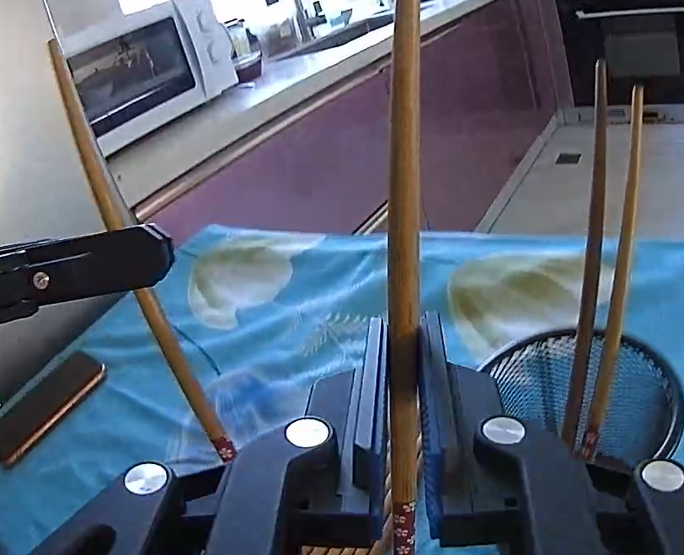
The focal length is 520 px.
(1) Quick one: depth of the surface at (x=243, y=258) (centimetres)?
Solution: 56.3 cm
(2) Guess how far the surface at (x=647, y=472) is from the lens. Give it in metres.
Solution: 0.066 m
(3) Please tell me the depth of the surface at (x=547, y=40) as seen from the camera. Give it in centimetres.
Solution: 211.9 cm
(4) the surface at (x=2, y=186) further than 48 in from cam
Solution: no
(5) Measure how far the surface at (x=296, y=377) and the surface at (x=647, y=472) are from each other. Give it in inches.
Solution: 13.2 in
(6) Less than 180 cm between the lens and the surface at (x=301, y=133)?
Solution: yes
